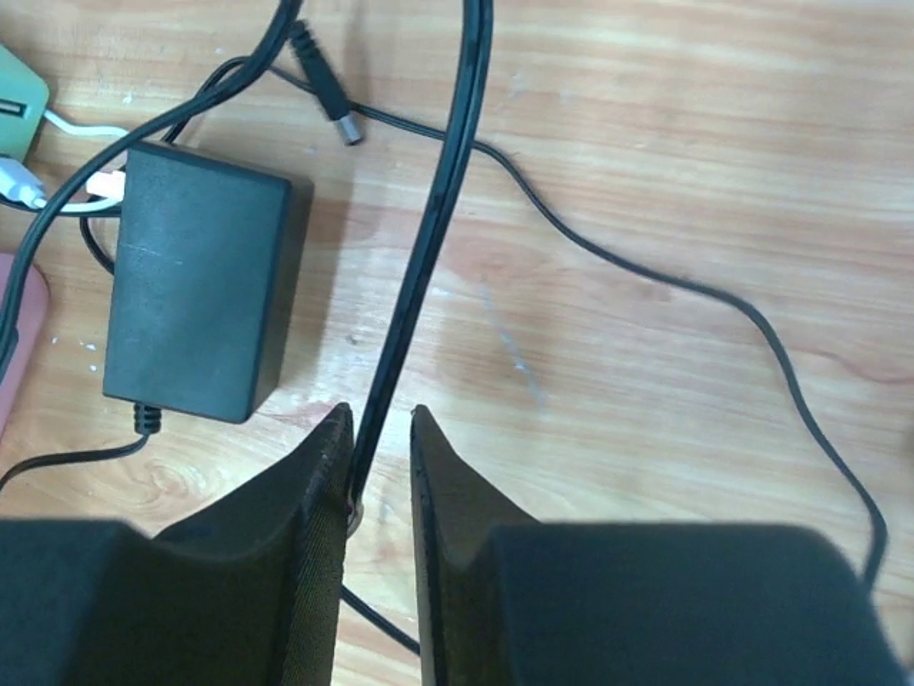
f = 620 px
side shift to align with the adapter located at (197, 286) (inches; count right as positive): -2.0
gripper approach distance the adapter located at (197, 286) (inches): 1.4
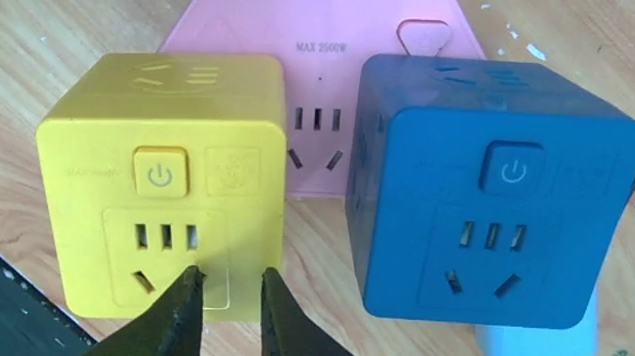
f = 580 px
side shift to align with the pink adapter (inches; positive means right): 1.0
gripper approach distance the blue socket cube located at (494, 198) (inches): 0.3
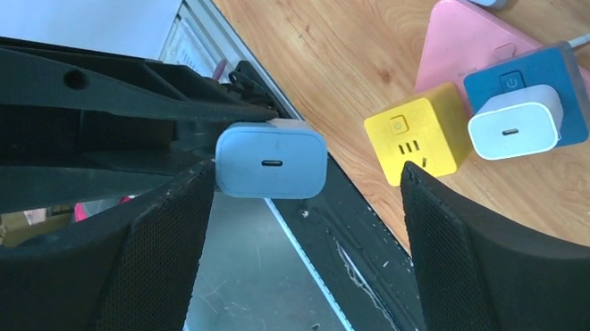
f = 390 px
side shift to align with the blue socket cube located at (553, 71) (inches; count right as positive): 5.5
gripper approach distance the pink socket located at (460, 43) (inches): 6.5
